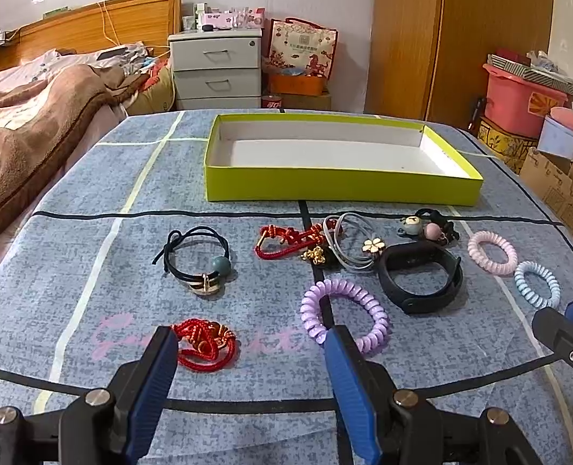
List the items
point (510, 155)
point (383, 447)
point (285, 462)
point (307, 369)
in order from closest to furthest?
point (383, 447) → point (285, 462) → point (307, 369) → point (510, 155)

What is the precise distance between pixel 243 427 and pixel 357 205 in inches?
8.34

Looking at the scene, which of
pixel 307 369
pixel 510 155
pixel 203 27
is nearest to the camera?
pixel 307 369

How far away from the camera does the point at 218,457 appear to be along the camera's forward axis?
119mm

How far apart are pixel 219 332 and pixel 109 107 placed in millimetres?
885

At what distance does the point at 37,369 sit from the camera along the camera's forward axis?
138mm

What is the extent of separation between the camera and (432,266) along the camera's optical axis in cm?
23.7

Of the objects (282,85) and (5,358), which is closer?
(5,358)

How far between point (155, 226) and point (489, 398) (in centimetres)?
26.4

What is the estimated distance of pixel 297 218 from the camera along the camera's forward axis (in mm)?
272

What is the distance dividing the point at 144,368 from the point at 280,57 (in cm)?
173.2

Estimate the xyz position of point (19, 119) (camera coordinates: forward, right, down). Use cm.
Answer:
(74.6, -82.7, -37.7)

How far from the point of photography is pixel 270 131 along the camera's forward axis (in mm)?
396

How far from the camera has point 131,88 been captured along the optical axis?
103.3 centimetres

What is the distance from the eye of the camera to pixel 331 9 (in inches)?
59.64

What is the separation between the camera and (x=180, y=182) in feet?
1.021

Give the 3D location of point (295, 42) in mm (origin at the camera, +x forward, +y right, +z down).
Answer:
(1496, 71, -971)

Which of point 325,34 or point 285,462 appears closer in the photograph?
point 285,462

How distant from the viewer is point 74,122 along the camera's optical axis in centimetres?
62.7

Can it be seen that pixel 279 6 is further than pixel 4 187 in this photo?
Yes

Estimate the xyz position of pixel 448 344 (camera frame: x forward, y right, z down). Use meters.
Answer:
(0.179, 0.102, 0.068)

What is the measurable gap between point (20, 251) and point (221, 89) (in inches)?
51.44

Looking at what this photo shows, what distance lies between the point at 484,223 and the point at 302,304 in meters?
0.215
